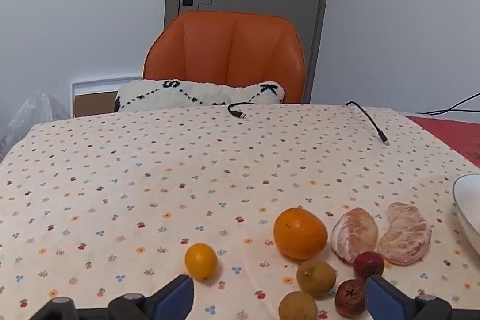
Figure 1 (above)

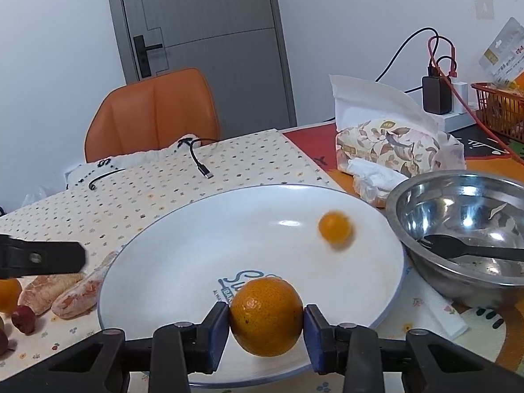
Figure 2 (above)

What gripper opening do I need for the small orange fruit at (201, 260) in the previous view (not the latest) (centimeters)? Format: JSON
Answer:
{"estimate_cm": 2.4}
